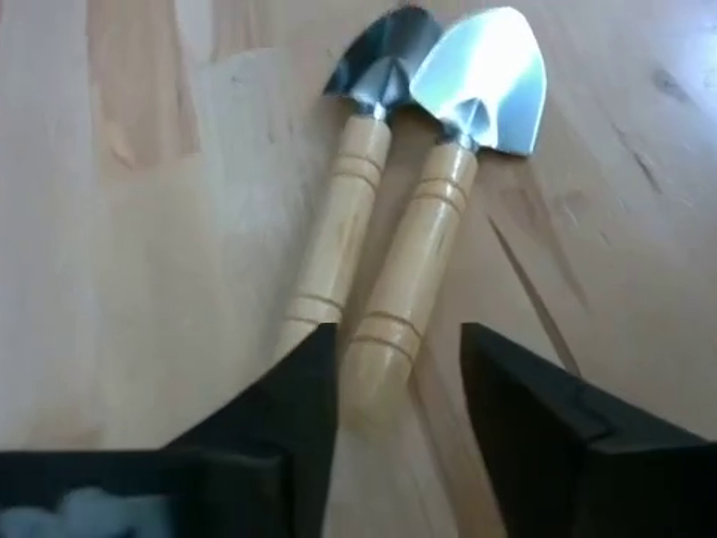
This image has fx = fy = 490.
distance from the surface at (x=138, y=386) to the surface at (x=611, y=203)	6.2 inches
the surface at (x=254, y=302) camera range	6.1 inches
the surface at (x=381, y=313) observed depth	5.4 inches
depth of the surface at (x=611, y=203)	6.1 inches
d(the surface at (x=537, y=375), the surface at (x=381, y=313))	2.4 inches
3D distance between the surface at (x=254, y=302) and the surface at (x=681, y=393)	4.9 inches
